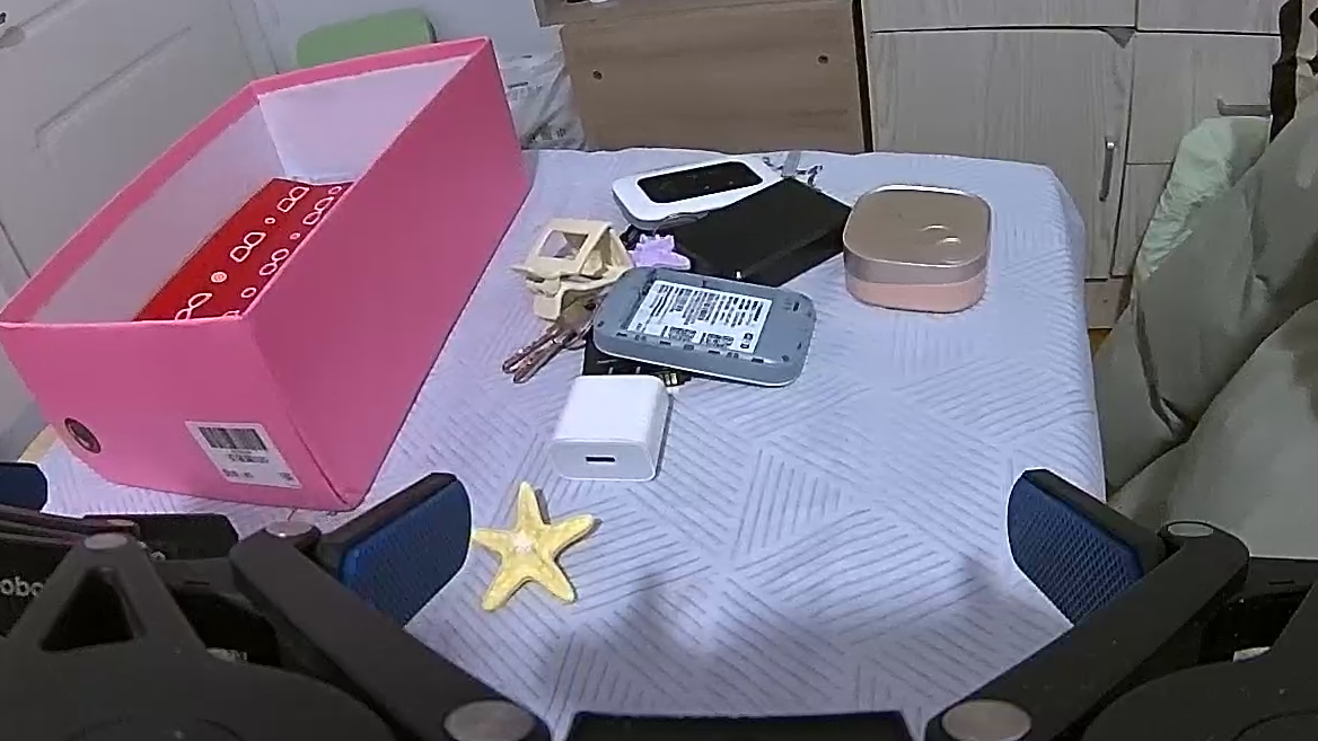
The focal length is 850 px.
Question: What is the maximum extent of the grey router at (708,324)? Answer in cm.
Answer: roughly 9.9 cm

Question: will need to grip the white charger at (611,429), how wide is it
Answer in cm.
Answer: roughly 4.6 cm

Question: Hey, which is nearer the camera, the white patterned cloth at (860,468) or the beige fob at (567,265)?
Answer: the white patterned cloth

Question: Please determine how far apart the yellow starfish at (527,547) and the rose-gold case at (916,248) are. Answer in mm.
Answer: roughly 222 mm

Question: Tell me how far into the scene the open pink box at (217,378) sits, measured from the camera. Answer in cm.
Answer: roughly 29.0 cm

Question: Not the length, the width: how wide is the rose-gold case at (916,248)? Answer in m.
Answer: roughly 0.070 m

